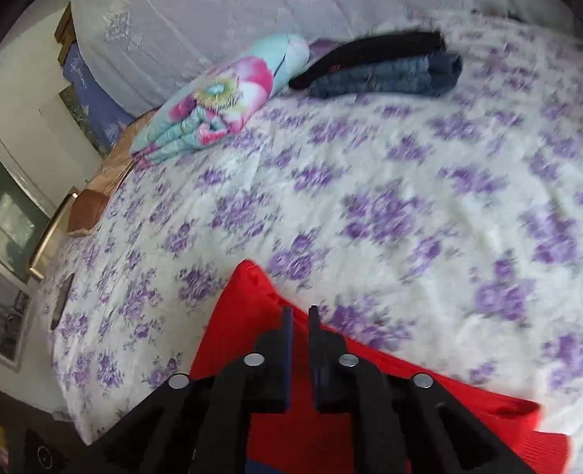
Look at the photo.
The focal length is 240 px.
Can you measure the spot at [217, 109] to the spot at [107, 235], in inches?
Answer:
Around 14 inches.
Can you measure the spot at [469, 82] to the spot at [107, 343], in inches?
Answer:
Around 26 inches.
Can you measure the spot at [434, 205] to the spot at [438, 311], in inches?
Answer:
Around 4 inches.
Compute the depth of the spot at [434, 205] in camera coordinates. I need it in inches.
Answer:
The camera is 7 inches from the spot at [434, 205].
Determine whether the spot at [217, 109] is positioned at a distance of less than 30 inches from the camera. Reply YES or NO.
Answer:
YES
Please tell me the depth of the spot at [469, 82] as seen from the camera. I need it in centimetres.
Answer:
I'd say 27 centimetres.
